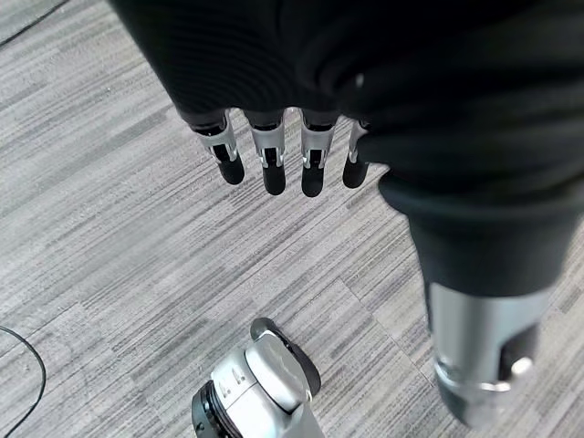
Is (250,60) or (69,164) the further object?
(69,164)

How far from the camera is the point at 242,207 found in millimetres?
625

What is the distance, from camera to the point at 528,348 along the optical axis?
0.07 metres

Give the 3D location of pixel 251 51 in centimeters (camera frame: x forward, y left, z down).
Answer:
(6.0, 1.0, -3.9)

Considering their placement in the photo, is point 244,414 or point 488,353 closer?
point 488,353

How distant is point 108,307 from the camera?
0.56 metres

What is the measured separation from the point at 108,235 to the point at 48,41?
19.76 inches

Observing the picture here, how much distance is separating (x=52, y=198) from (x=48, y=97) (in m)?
0.24

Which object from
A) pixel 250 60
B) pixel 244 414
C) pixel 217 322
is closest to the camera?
pixel 250 60

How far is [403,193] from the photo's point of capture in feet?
0.22

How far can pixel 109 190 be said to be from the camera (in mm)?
606

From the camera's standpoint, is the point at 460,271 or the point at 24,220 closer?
the point at 460,271

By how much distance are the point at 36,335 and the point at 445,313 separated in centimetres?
72.7

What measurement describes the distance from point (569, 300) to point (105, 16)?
130.0cm

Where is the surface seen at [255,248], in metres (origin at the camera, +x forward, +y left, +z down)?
(0.609, 0.090, 0.027)

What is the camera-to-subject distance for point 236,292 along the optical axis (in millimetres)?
587

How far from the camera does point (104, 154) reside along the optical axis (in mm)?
620

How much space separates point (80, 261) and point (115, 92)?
0.39m

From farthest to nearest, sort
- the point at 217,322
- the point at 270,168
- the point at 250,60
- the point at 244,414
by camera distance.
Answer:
the point at 217,322 > the point at 244,414 > the point at 270,168 > the point at 250,60

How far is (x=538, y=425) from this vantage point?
1.978ft

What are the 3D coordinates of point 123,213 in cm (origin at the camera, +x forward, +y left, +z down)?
(59.9, 36.4, -4.8)

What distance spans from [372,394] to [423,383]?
0.361ft

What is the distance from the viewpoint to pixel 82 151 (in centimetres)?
61.7
